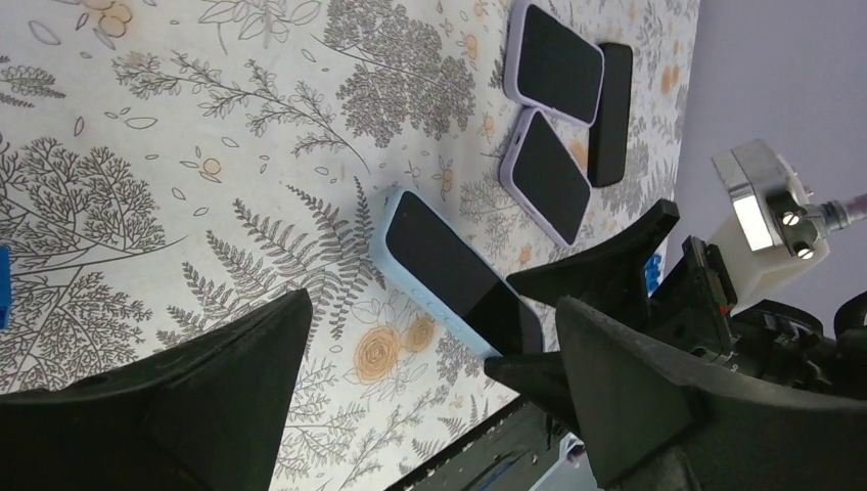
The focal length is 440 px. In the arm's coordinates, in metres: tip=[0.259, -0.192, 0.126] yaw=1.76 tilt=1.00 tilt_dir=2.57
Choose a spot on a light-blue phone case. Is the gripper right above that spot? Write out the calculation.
Light-blue phone case: at (393, 270)
Spot straight below the gripper: (264, 251)
Gap right in the picture: about 0.045 m
Gap up in the picture: about -0.010 m
Picture right, in the arm's axes = (cos(yaw), sin(yaw)) = (cos(1.76), sin(1.76)) = (-0.188, 0.982)
Picture up, in the arm's axes = (-sin(yaw), cos(yaw)) = (-0.982, -0.188)
Move = gap right * picture right + gap up * picture up = 0.045 * (-0.188, 0.982) + (-0.010) * (-0.982, -0.188) = (0.001, 0.046) m
Target = tip + move = (0.259, -0.192) + (0.001, 0.046) = (0.260, -0.146) m
Distance to move = sqrt(0.001^2 + 0.046^2) = 0.046 m
Lined up (within 0.02 m)? 0.046 >= 0.02, so no
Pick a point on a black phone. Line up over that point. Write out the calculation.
Black phone: at (609, 130)
Spot straight below the gripper: (264, 251)
Gap right in the picture: about 0.390 m
Gap up in the picture: about 0.076 m
Picture right, in the arm's axes = (cos(yaw), sin(yaw)) = (cos(1.76), sin(1.76)) = (-0.188, 0.982)
Picture up, in the arm's axes = (-sin(yaw), cos(yaw)) = (-0.982, -0.188)
Move = gap right * picture right + gap up * picture up = 0.390 * (-0.188, 0.982) + 0.076 * (-0.982, -0.188) = (-0.148, 0.369) m
Target = tip + move = (0.259, -0.192) + (-0.148, 0.369) = (0.111, 0.177) m
Distance to move = sqrt((-0.148)^2 + 0.369^2) = 0.398 m
Lined up to begin with (within 0.02 m)? 0.398 >= 0.02, so no
